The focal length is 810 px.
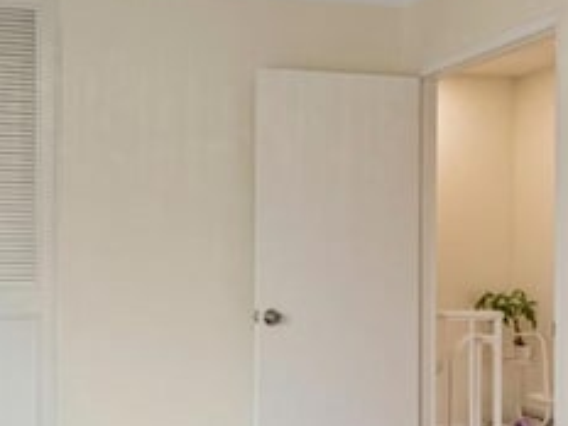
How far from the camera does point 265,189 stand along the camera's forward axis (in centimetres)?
354

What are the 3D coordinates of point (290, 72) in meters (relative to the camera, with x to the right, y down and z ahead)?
(0.00, -0.59, 3.62)

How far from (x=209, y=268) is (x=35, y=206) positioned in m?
0.79

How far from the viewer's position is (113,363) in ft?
10.9

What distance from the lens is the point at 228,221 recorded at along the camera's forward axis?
3588 mm

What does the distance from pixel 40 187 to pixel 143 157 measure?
45 centimetres

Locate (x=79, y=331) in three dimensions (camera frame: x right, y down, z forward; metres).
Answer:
(-0.84, 0.49, 3.25)

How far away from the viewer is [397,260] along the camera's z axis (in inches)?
149

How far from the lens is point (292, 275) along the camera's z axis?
3.56 meters

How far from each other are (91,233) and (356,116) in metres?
1.27

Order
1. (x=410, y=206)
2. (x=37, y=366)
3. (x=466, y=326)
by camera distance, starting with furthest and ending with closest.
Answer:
(x=466, y=326), (x=410, y=206), (x=37, y=366)

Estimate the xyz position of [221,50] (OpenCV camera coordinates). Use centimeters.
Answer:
(-29, -70, 364)

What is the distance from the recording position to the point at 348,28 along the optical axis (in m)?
3.94

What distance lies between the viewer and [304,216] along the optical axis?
142 inches

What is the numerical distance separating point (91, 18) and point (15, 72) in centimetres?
39

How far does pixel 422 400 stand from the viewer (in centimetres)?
385

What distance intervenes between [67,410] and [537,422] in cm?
308

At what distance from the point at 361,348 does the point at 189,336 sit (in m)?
0.77

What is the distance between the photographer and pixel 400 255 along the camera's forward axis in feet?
12.4

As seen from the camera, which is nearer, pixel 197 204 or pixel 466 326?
pixel 197 204

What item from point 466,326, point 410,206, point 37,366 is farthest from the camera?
point 466,326

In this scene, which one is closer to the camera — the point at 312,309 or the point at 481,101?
the point at 312,309
